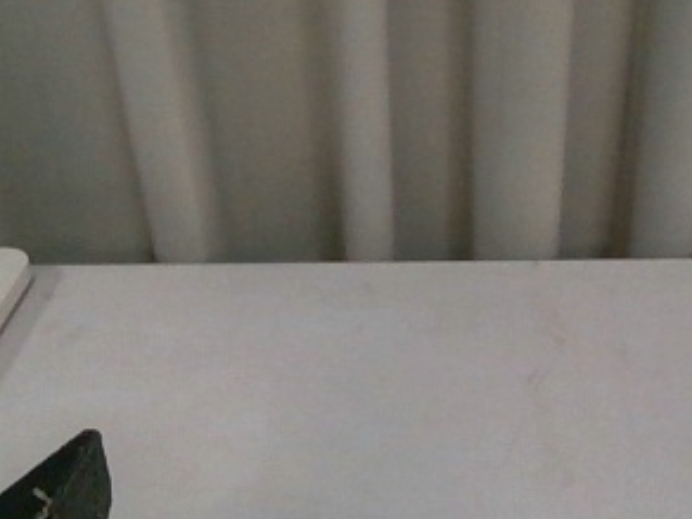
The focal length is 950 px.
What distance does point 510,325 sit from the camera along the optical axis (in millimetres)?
540

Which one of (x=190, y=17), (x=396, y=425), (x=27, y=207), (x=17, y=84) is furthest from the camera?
(x=27, y=207)

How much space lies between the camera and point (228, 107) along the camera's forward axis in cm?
62.1

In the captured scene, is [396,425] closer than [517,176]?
Yes

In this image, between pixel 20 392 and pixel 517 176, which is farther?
pixel 517 176

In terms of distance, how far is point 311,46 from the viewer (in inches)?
23.32

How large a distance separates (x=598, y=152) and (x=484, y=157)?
7.7 centimetres

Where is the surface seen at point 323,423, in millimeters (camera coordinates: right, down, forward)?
(-11, 81, 474)

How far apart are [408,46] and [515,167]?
100mm

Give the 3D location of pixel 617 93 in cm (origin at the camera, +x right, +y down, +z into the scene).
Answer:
(17.2, -10.5, 58.9)

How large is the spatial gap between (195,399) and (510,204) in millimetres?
236

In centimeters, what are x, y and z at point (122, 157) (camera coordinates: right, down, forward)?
(-15.2, -7.0, 65.4)

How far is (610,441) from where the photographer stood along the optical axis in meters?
0.449

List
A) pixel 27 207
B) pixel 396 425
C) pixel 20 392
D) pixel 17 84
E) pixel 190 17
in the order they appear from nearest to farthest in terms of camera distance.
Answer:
pixel 396 425
pixel 20 392
pixel 190 17
pixel 17 84
pixel 27 207

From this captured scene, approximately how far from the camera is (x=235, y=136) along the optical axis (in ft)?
2.075

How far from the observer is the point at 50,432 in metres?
0.479

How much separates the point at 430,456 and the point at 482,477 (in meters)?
0.028

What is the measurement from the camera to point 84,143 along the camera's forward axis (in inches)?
25.57

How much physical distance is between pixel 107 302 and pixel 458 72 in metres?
0.258

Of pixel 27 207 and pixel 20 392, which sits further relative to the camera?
pixel 27 207

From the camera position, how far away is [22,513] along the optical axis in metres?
0.085

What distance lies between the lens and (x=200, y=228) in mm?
640

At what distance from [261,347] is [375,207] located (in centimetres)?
13.5
